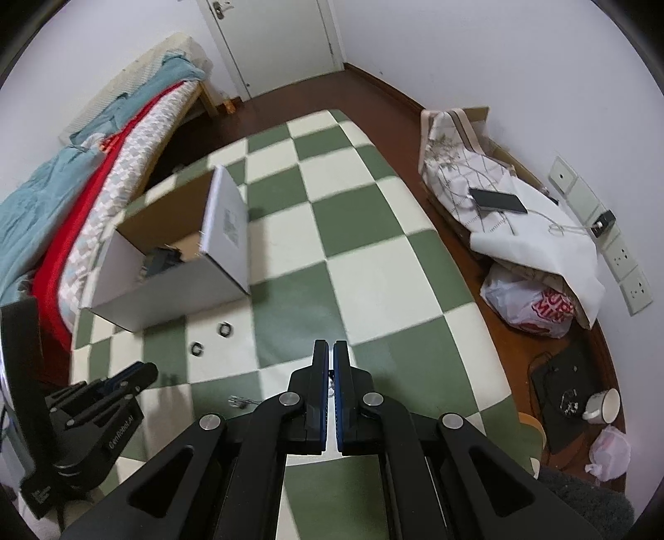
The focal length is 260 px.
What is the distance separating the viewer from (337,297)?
20.9cm

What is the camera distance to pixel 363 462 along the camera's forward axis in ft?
0.47

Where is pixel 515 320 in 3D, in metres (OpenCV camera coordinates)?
(0.440, 0.090, 0.489)

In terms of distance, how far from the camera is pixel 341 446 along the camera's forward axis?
0.07 metres

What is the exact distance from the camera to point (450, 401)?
0.15 meters

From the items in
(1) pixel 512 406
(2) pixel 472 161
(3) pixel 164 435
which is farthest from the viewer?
(2) pixel 472 161

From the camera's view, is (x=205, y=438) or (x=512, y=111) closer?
(x=205, y=438)

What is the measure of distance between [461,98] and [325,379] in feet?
3.49

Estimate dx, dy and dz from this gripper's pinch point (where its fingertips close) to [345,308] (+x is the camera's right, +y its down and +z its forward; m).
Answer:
(0.011, -0.016, 0.074)

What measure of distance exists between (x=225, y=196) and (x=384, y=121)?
1.21 m

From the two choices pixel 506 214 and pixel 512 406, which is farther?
pixel 506 214

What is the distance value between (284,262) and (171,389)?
0.17 m

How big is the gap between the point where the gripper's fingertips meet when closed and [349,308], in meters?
0.08

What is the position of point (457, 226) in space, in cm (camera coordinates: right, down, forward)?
(33.6, -14.8, 60.9)

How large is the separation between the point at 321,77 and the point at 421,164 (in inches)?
69.79

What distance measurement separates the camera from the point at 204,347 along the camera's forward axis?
21.2 centimetres

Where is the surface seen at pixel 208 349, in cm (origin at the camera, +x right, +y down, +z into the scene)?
(-11.1, 6.1, 21.0)

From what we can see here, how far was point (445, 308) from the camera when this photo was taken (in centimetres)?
18.5

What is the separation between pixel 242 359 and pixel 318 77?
2.38m

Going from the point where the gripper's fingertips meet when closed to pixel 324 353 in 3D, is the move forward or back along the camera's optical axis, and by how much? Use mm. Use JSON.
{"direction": "back", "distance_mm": 21}

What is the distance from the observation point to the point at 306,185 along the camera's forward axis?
0.28 meters

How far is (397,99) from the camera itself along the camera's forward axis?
3.927 feet

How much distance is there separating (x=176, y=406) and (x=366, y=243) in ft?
0.78

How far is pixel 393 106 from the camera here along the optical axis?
3.880 ft

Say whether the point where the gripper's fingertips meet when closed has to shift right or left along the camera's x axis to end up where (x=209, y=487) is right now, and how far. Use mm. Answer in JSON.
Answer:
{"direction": "left", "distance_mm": 32}

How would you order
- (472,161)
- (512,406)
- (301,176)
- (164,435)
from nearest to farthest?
1. (512,406)
2. (164,435)
3. (301,176)
4. (472,161)

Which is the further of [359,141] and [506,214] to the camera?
[506,214]
